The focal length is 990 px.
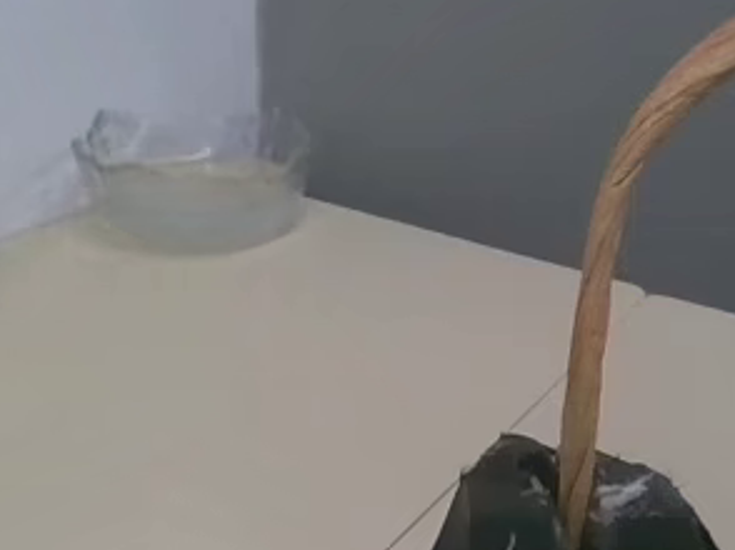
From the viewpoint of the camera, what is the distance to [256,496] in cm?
44.1

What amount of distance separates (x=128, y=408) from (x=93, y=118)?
12.37 inches

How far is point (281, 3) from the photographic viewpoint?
2.791 ft

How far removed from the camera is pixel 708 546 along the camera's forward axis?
2.77 inches

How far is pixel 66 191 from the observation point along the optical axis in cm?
75.3

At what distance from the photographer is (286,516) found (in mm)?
427

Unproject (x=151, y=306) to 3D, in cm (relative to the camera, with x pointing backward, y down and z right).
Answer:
(-62.3, 2.1, -13.1)

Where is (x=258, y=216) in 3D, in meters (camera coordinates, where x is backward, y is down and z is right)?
(-0.709, -0.039, -0.074)

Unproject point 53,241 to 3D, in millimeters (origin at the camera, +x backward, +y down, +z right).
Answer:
(-711, -21, -215)

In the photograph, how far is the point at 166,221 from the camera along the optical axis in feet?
2.235

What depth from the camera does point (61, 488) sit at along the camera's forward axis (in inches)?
17.55

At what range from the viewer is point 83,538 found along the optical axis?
16.25 inches

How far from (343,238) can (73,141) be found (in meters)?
0.195

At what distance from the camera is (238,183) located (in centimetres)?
68.9
